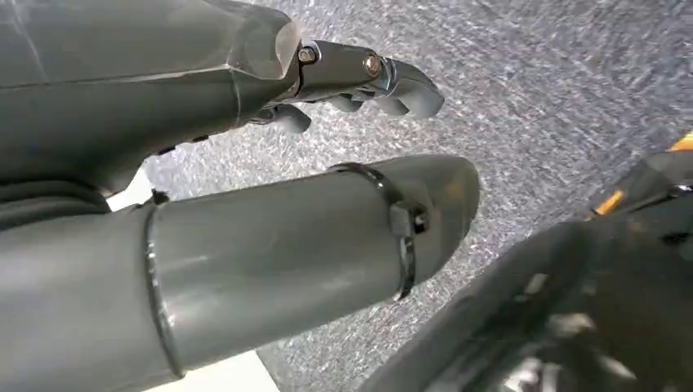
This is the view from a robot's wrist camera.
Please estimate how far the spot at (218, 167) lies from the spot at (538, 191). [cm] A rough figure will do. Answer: 78 centimetres
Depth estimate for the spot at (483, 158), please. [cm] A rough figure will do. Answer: 56 centimetres
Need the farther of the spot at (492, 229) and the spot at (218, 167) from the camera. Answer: the spot at (218, 167)
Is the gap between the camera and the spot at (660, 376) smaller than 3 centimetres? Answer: no
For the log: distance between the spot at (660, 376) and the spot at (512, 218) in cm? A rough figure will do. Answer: 54 centimetres
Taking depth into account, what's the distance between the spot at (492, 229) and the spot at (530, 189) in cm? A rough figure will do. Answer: 9 centimetres
